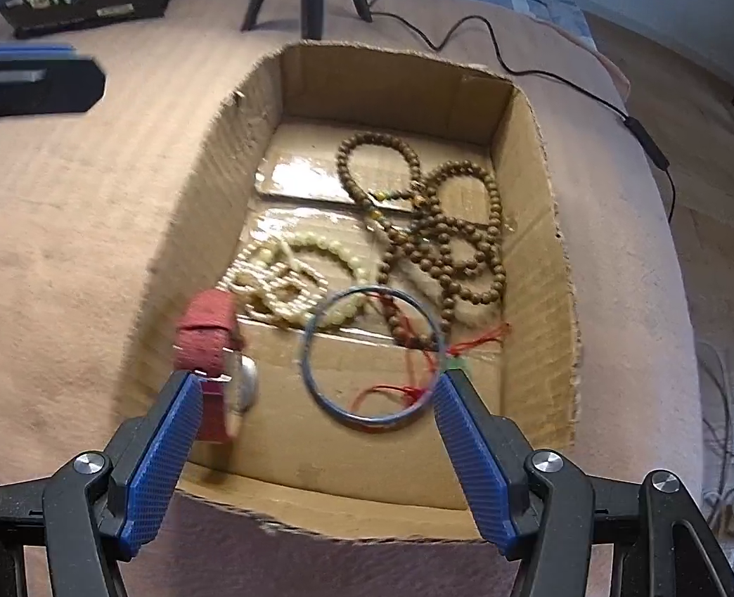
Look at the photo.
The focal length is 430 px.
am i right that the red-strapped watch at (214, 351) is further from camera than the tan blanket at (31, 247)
no
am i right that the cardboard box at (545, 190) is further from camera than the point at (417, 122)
no
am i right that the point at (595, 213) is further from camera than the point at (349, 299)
yes
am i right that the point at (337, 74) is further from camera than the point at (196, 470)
yes
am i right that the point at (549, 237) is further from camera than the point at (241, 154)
no
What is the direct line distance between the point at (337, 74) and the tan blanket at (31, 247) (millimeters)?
around 241mm
